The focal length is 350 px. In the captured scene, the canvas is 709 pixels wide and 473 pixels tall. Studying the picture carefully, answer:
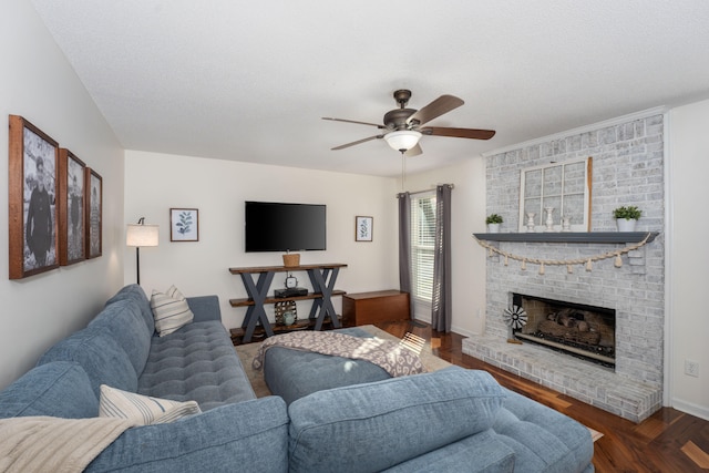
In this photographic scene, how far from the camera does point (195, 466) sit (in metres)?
0.76

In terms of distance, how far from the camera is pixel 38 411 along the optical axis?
944 millimetres

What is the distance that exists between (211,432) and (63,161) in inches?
70.1

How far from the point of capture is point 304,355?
104 inches

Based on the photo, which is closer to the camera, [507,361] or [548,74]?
[548,74]

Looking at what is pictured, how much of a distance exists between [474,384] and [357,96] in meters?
2.07

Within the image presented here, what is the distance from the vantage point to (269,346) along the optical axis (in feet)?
9.49

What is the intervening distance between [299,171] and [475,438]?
14.6ft

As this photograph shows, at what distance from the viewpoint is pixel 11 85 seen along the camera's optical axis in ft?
4.41

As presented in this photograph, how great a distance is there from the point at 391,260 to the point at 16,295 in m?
4.99

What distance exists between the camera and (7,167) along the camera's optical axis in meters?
1.31

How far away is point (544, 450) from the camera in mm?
1354

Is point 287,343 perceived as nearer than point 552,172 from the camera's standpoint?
Yes

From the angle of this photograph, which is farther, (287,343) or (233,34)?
(287,343)

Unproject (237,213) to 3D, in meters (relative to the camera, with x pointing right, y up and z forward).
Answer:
(-1.57, 0.31, 4.70)

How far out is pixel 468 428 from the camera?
3.52 feet

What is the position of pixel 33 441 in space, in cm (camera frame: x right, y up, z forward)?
(-64, -41, 70)

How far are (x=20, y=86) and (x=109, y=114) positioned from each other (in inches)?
65.3

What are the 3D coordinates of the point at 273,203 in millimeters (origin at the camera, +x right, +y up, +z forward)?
(-1115, 455, 4785)

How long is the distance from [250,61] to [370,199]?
381 cm

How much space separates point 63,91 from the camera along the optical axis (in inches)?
76.7

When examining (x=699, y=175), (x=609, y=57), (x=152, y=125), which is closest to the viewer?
(x=609, y=57)

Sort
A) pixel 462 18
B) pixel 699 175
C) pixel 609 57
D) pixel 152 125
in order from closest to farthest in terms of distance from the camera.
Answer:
1. pixel 462 18
2. pixel 609 57
3. pixel 699 175
4. pixel 152 125
